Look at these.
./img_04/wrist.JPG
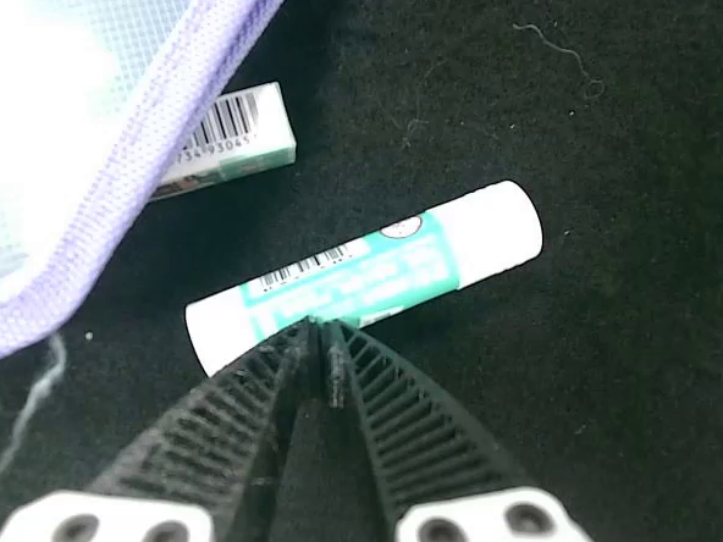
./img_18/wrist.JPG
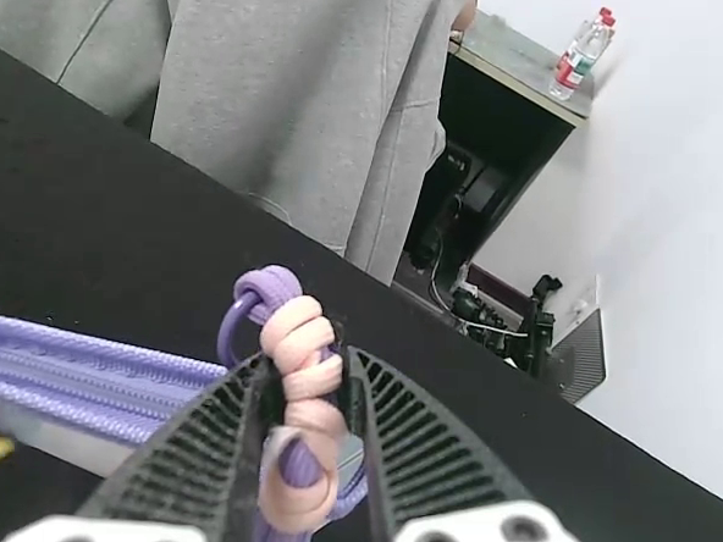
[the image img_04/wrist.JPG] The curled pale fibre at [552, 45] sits 167 mm from the camera.
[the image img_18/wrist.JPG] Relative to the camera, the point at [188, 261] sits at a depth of 425 mm.
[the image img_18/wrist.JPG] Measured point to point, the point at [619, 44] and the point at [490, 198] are 497 mm apart.
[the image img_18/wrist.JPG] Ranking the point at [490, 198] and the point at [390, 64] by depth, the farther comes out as the point at [490, 198].
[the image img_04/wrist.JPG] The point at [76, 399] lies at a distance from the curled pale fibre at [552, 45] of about 171 mm.
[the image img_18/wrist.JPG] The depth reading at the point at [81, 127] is 487 mm.
